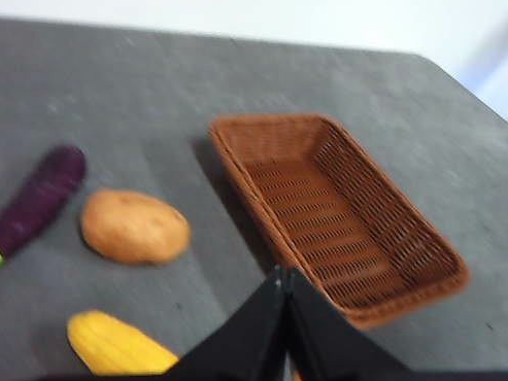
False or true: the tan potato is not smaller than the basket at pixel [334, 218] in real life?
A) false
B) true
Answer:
A
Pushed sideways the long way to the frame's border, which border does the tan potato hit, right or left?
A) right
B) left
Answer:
A
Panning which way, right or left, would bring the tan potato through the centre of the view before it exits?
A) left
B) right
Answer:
A
